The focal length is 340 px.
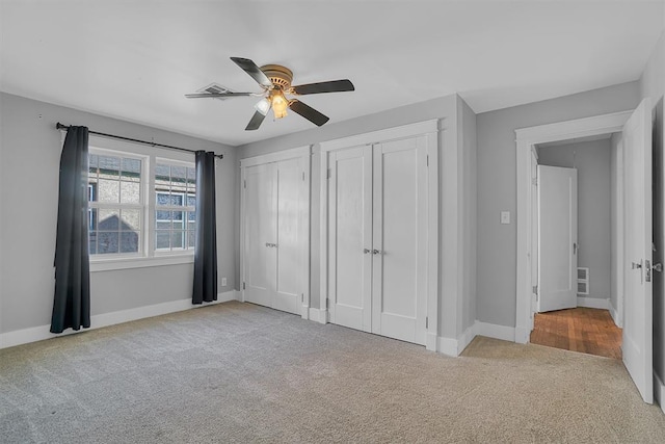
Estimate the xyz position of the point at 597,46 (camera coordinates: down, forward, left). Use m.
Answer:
(-1.23, 2.37, -1.85)

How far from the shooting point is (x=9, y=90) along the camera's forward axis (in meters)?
3.24

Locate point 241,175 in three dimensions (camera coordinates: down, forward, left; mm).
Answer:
(-732, 5309, 1424)

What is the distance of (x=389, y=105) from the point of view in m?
3.55

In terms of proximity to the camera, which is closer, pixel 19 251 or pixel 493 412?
pixel 493 412

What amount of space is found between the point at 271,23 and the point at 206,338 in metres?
3.03

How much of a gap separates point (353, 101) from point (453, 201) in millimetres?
1403

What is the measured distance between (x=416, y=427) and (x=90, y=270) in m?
3.76

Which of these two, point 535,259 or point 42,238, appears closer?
point 42,238

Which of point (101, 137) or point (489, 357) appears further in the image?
point (101, 137)

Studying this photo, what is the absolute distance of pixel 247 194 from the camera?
522cm

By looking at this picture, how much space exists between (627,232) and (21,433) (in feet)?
14.7

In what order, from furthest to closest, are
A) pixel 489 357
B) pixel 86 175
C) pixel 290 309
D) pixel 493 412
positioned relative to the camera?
pixel 290 309 > pixel 86 175 > pixel 489 357 > pixel 493 412

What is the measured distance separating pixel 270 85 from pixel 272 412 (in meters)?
2.28

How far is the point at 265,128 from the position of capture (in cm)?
439

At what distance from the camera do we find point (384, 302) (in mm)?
3689

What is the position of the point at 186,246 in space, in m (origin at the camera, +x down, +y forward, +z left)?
(0.36, 4.93, 2.12)

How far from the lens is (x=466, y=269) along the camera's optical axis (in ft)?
11.2

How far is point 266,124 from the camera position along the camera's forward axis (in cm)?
421

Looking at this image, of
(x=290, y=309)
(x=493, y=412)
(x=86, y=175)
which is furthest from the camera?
(x=290, y=309)

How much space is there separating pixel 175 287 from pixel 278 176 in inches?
82.2

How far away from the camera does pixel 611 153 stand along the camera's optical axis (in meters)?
4.68

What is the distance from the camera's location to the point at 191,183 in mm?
4977
